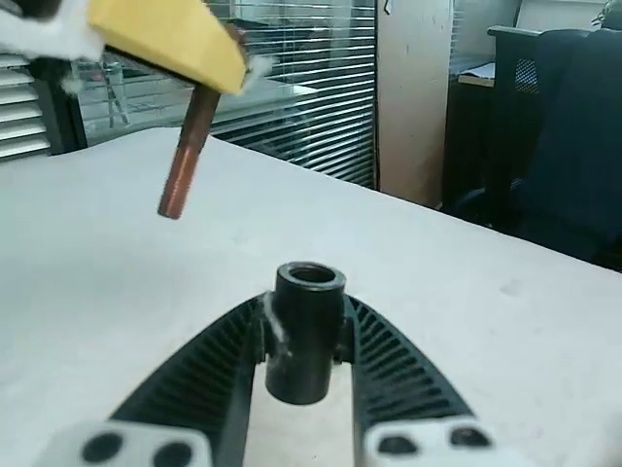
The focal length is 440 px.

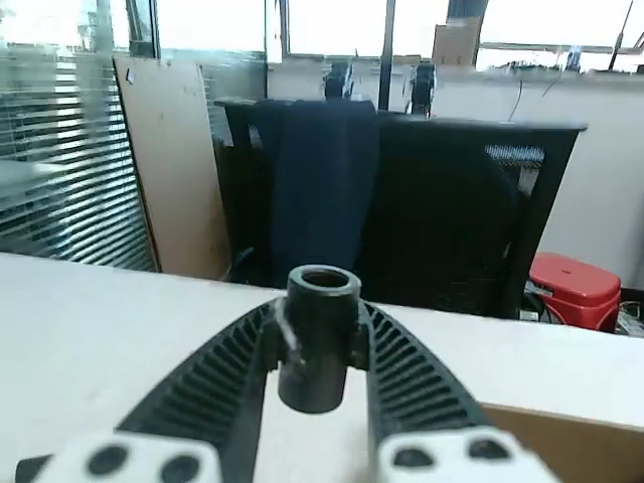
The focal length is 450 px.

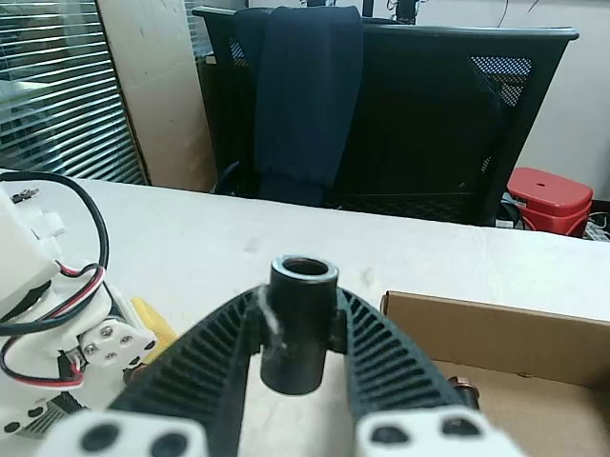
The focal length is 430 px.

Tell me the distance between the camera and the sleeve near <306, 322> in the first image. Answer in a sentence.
That's 0.121m.
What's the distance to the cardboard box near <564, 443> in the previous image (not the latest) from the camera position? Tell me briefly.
Roughly 0.277m.
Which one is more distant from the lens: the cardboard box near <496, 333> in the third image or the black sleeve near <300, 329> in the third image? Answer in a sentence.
The cardboard box is the farther one.
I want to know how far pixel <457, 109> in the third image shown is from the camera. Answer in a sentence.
It's 0.609m away.
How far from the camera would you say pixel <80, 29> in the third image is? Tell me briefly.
Around 1.016m.
